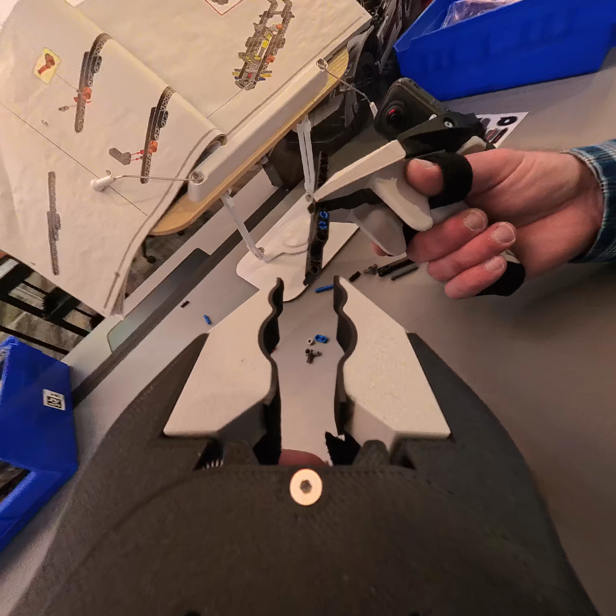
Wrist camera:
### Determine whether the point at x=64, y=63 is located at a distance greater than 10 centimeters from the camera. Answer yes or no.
Yes

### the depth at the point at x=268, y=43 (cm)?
28.5 centimeters

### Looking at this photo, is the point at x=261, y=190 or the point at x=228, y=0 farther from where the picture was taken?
The point at x=261, y=190

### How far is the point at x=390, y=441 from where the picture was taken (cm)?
6.2 centimeters

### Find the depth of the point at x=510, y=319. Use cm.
22.9 centimeters

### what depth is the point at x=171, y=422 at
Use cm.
6.5 centimeters

